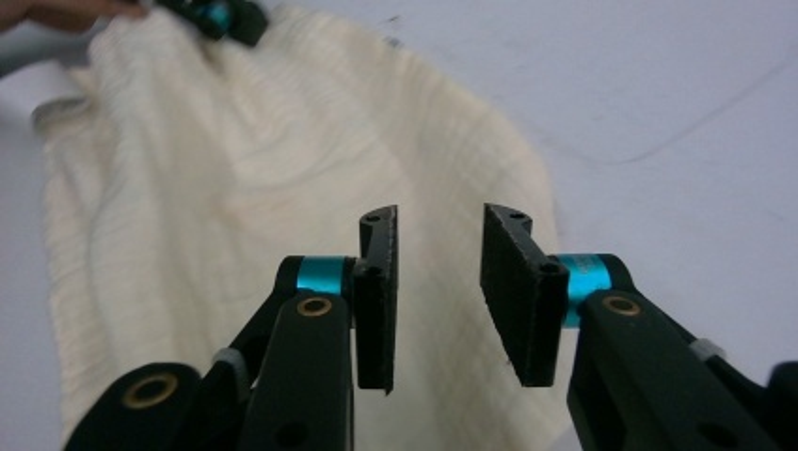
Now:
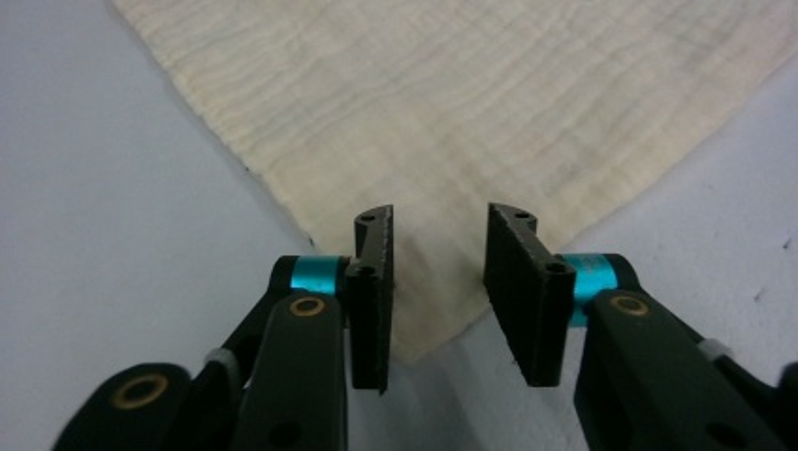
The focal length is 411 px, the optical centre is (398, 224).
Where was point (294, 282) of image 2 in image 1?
on the gripper
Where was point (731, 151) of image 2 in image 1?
hidden
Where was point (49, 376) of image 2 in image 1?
out of view
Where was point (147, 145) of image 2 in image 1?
hidden
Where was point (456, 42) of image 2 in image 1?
[443, 242]
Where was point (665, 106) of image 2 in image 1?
hidden
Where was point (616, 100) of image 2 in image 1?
hidden
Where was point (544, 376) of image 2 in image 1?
on the gripper
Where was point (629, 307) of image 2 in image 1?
on the gripper
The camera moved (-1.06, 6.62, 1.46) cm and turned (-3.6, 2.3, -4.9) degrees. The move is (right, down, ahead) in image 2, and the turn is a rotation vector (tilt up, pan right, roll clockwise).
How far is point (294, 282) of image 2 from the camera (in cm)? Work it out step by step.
Same point in image 1: it moves with the camera, so can't triangulate
Depth ≈ 7.9 cm
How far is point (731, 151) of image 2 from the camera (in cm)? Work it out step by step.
Same point in image 1: hidden, so can't triangulate
Depth ≈ 12.3 cm
